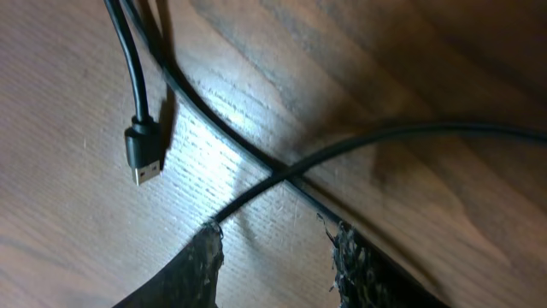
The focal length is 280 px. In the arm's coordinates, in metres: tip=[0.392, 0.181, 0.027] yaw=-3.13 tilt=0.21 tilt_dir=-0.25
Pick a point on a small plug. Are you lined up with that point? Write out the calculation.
Small plug: pixel (143, 133)
Going straight down, the gripper lands at: (286, 200)
Gap right in the picture ≈ -0.063 m
Gap up in the picture ≈ 0.031 m
Picture right, in the arm's axes = (cos(yaw), sin(yaw)) = (cos(-3.13), sin(-3.13)) = (-1.000, -0.012)
Picture up, in the arm's axes = (-sin(yaw), cos(yaw)) = (0.012, -1.000)
Move = gap right × picture right + gap up × picture up = -0.063 × (-1.000, -0.012) + 0.031 × (0.012, -1.000) = (0.063, -0.030) m
Goal = tip + move = (0.392, 0.181) + (0.063, -0.030) = (0.455, 0.151) m
Distance to move = √(0.063² + (-0.030)²) = 0.070 m
Lined up (within 0.02 m)? 0.070 ≥ 0.02, so no
